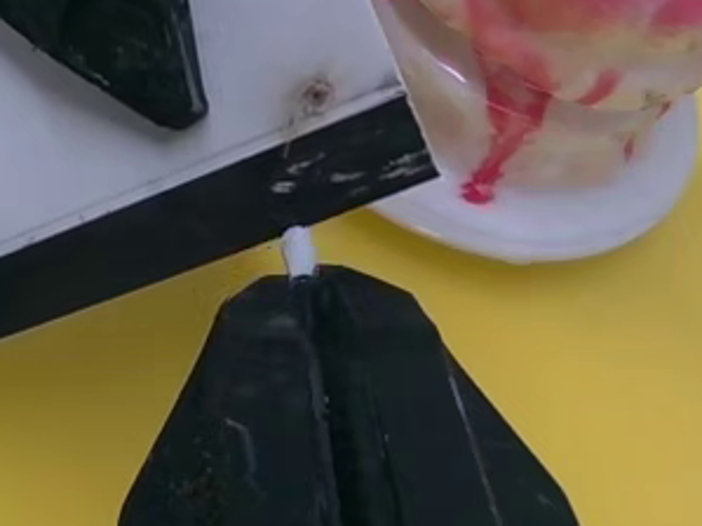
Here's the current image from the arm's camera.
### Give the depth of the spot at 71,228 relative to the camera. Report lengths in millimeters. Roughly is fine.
110 mm

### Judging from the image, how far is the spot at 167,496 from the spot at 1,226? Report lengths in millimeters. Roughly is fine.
58 mm

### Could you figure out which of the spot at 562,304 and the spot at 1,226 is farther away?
The spot at 562,304

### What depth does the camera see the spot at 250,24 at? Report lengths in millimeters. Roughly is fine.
103 mm

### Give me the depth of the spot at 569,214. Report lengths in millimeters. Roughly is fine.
215 mm

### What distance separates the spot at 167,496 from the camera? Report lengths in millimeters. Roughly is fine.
68 mm

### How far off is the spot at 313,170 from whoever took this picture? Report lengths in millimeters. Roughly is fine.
106 mm

